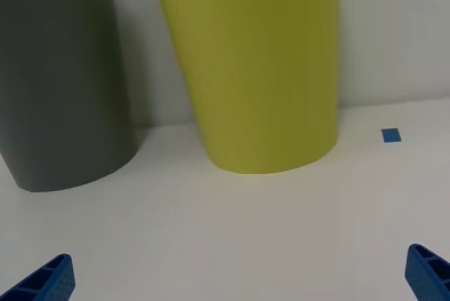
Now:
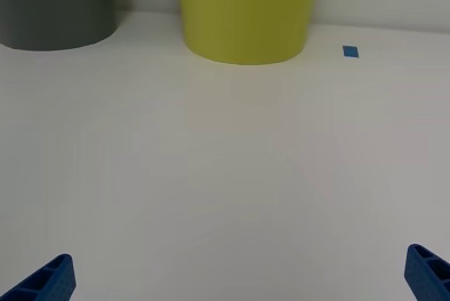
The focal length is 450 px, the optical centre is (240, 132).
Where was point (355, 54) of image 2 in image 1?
[396, 137]
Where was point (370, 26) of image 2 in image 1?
[408, 100]
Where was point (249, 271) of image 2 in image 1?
out of view
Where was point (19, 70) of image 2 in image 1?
[36, 216]
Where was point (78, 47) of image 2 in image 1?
[97, 179]
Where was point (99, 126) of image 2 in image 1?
[113, 278]
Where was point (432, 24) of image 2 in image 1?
out of view
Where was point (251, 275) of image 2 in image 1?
out of view
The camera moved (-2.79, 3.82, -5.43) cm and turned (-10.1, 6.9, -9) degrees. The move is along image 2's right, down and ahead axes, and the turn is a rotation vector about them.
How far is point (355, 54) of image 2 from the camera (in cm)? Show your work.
Same point in image 1: (396, 137)
Lens distortion: small
Corrected for the turn = (396, 137) rotated by (10.1, -6.9, 9) degrees = (342, 78)
Shift in y = 78 - 54 = 24 px
Pixels from centre = 78 - 132 = -54 px
Depth = (focal length * move down - pixels from centre * move ahead) / shift = (450 * 3.82 - (-54) * (-5.43)) / 24 = (1719 - 293.22) / 24 = 1425.78 / 24 = 59.4 cm
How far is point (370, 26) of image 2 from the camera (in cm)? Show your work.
Same point in image 1: (408, 100)
Lens distortion: small
Corrected for the turn = (408, 100) rotated by (10.1, -6.9, 9) degrees = (361, 44)
Shift in y = 44 - 26 = 18 px
Pixels from centre = 44 - 132 = -88 px
Depth = (focal length * move down - pixels from centre * move ahead) / shift = (450 * 3.82 - (-88) * (-5.43)) / 18 = (1719 - 477.84) / 18 = 1241.16 / 18 = 69.0 cm
